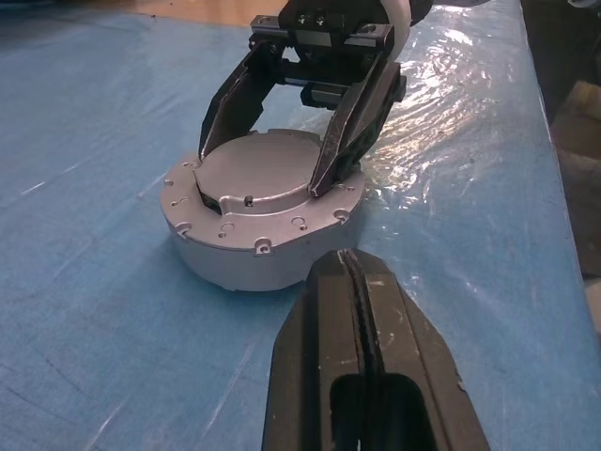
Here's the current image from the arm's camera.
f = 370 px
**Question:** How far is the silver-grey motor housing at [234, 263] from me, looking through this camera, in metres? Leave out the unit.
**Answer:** 0.140

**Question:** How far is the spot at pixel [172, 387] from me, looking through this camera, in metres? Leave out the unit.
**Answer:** 0.137

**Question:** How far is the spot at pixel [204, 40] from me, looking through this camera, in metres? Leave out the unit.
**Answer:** 0.443

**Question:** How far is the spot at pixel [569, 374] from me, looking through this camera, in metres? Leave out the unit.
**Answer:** 0.145

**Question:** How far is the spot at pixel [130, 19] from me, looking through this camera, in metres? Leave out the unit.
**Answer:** 0.511

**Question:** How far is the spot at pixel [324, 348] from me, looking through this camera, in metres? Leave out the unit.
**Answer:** 0.063

